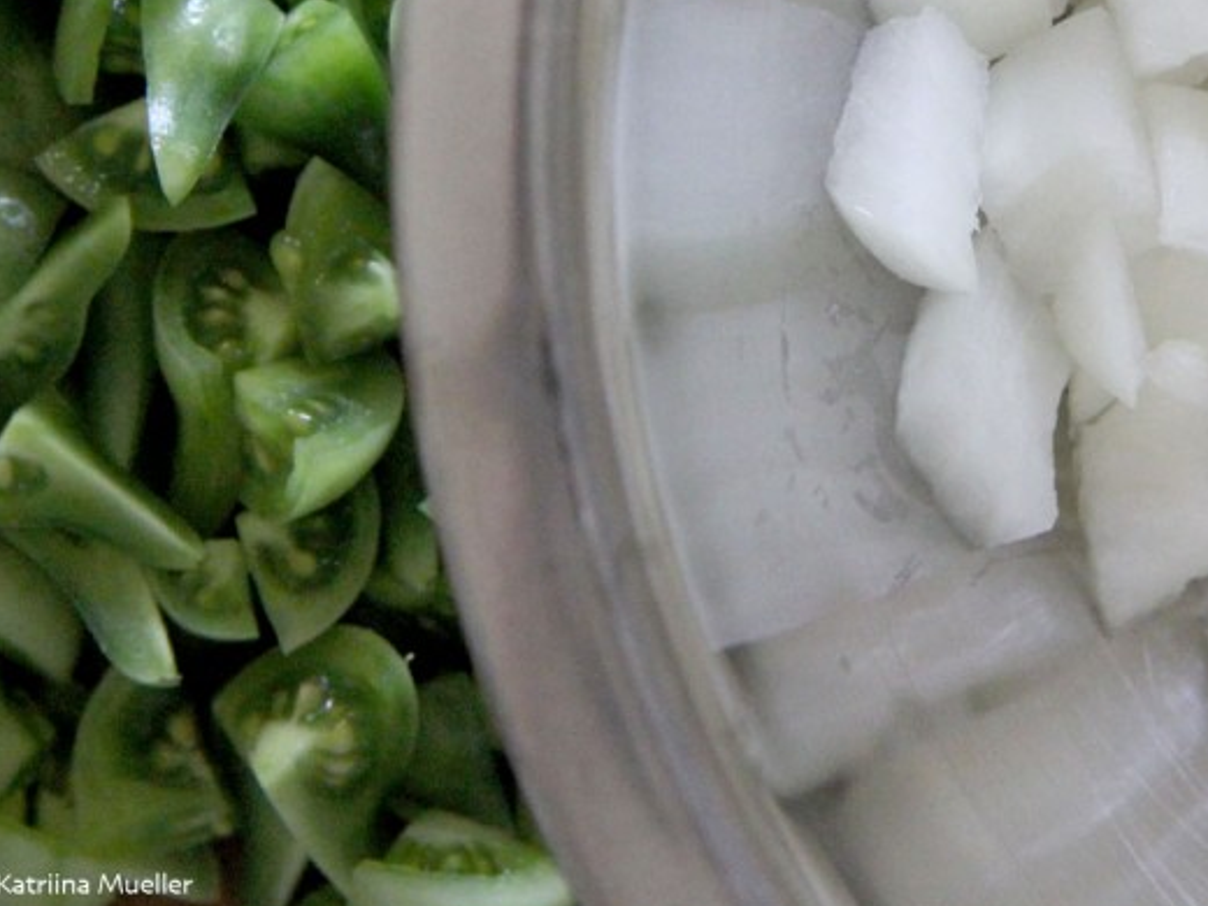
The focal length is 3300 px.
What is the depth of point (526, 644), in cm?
21.5
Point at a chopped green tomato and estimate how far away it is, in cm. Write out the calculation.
Position in the image: (207, 354)
Edge pixels: (200, 530), (221, 233)
Size in the image = sqrt((221 - 200)^2 + (530 - 233)^2) = 298 px
Real size ≈ 2.4 cm
Depth = focal length * real size / size in the image = 3300 * 2.4 / 298 = 26.6 cm
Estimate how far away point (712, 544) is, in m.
0.226
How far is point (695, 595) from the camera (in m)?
0.222
